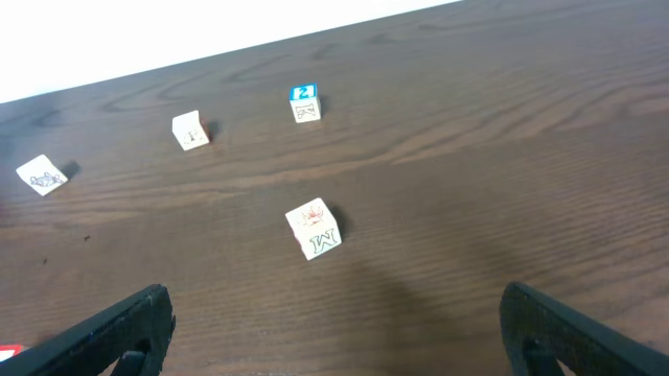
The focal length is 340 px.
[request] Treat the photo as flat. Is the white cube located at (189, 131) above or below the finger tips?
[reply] above
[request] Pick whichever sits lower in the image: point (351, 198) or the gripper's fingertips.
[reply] the gripper's fingertips
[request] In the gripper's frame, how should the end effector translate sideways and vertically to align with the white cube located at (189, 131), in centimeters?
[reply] 16.0 cm to the left / 2.9 cm down
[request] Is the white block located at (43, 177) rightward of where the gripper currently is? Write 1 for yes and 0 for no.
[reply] 0
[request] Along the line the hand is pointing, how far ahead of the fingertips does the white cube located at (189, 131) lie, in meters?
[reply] 0.295 m
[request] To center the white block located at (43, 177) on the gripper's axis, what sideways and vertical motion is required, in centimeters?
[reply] 32.1 cm to the left / 7.4 cm down
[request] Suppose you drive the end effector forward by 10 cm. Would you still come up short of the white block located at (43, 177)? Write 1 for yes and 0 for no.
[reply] 1
